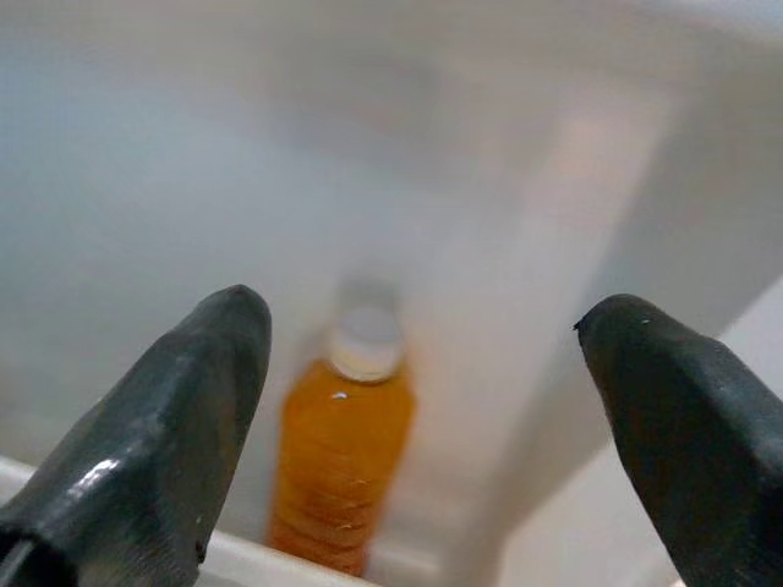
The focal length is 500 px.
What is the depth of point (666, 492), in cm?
7.2
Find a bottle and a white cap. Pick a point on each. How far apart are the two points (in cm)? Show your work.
Bottle: at (349, 409), depth ≈ 19.0 cm
White cap: at (365, 341), depth ≈ 18.7 cm
Gap across the image ≈ 2.7 cm
Depth gap = 19.0 - 18.7 = 0.3 cm
Total distance = sqrt(gap across the image^2 + depth gap^2) = sqrt(2.7^2 + 0.3^2) = 2.7 cm
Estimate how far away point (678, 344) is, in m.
0.074
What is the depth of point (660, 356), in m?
0.075
